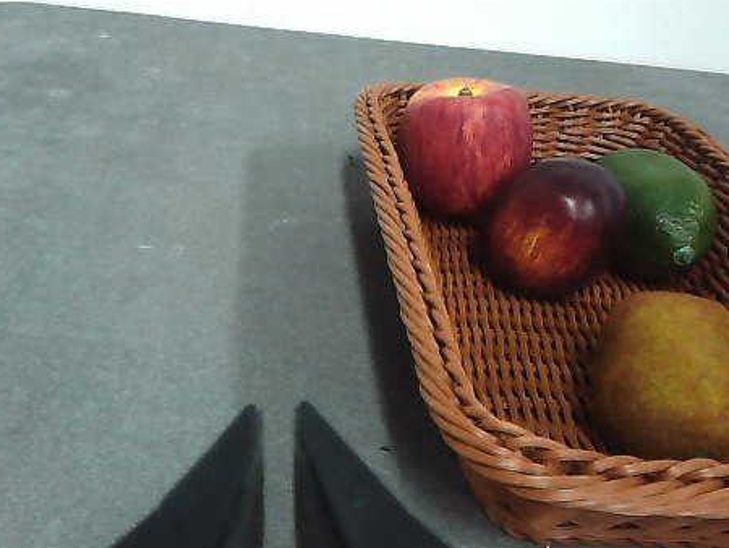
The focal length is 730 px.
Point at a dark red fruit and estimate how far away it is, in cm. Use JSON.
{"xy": [554, 224], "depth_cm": 32.0}
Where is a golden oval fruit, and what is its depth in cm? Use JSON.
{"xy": [681, 375], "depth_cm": 24.6}
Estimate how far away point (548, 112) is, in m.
0.429
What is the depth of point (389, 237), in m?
0.289
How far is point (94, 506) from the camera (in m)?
0.240
